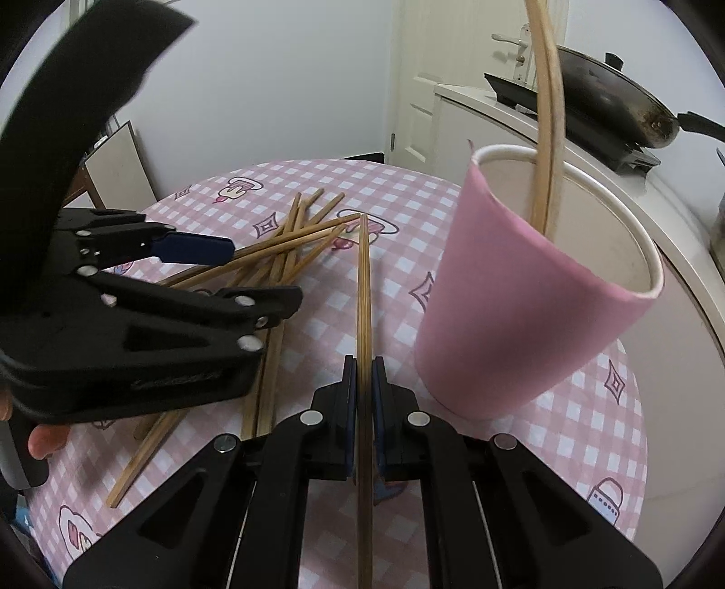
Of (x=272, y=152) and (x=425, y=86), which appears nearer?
(x=425, y=86)

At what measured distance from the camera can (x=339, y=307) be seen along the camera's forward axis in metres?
0.172

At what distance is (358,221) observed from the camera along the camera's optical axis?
0.732ft

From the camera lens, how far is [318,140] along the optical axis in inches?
55.07

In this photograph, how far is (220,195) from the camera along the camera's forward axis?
0.258m

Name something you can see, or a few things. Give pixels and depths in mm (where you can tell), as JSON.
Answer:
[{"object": "dark wok", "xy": [607, 104]}, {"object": "single wooden chopstick", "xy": [364, 290], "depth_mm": 151}, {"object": "pink paper cup", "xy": [521, 290], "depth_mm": 62}, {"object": "pink checked tablecloth", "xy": [326, 181], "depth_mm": 266}]

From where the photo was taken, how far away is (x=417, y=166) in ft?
4.516

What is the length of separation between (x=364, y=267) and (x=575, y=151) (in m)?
0.315

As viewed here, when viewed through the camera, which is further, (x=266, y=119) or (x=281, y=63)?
(x=266, y=119)

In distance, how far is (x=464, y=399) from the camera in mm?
115

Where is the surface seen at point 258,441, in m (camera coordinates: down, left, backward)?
(0.044, 0.031, -0.072)

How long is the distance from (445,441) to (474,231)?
0.059 m

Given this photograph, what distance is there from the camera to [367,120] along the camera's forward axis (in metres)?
1.399

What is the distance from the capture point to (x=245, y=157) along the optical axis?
4.268ft

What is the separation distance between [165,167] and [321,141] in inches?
35.16

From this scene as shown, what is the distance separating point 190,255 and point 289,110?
1435 mm

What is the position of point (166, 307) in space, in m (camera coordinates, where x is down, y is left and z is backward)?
(0.004, 0.058, -0.069)

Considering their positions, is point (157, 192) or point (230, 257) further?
point (157, 192)
